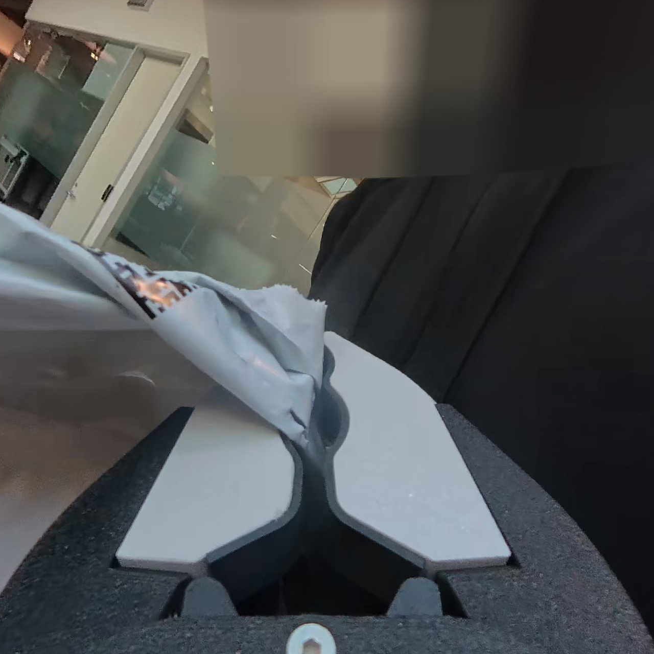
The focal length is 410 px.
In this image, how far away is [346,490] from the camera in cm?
7.2

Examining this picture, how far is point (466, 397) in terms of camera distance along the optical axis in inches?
9.58

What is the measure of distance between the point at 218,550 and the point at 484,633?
39mm

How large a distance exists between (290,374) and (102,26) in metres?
6.08

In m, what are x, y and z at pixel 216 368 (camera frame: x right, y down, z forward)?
(-0.023, 0.009, 0.084)

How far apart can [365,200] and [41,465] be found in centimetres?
36.4

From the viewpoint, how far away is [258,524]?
0.07 m

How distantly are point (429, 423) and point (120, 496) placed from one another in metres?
0.06

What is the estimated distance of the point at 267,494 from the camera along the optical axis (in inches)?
2.79

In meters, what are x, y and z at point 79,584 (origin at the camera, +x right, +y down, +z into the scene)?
(-0.036, 0.038, 0.055)

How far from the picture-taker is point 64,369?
3.77 inches

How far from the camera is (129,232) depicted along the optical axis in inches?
134.28

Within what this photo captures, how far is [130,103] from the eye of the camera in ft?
13.15

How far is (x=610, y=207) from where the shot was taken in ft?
0.80

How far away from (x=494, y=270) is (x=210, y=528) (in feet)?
0.81

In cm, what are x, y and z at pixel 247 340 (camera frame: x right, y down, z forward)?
(-1.8, 0.4, 9.3)

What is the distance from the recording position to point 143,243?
10.656 ft
